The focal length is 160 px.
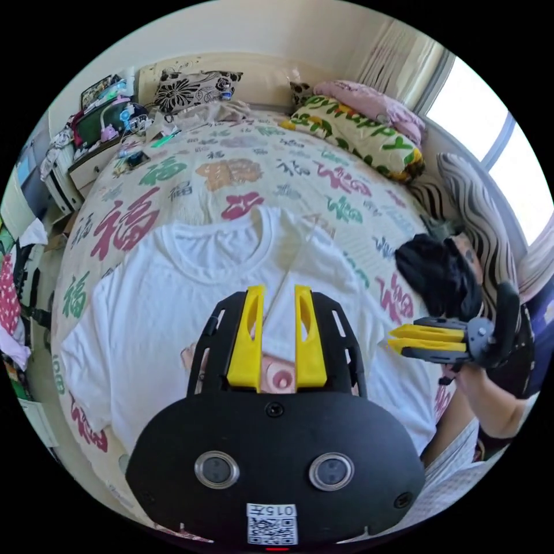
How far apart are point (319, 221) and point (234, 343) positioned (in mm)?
362

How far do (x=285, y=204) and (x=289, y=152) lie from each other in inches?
15.07

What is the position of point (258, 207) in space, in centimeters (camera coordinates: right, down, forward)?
(-4.4, -16.0, 32.1)

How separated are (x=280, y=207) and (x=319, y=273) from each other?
177mm

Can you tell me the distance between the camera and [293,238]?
0.327m

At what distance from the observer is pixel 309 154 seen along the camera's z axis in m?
0.560

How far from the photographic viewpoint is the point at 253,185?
15.18 inches

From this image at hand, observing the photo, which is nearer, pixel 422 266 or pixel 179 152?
pixel 422 266

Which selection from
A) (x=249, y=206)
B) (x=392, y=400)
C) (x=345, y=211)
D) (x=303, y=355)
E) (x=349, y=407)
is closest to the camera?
(x=349, y=407)

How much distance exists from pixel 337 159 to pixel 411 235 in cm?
48.5

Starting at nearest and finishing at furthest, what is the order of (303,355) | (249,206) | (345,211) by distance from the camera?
(303,355), (249,206), (345,211)

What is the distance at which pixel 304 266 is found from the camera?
0.303 metres

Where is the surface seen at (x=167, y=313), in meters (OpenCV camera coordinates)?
(-0.172, 0.046, 0.212)

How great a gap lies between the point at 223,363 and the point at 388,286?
386mm

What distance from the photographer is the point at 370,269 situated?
13.24 inches

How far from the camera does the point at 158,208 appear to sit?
11.81 inches

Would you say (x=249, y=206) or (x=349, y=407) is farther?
(x=249, y=206)

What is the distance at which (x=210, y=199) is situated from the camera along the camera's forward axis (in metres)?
0.337

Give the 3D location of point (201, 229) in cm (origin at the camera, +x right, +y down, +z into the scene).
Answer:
(-15.3, -10.5, 28.8)

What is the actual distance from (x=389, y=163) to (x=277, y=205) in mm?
840

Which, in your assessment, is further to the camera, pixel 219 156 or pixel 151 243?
pixel 219 156

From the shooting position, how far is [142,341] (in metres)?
0.183

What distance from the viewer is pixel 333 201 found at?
16.47 inches
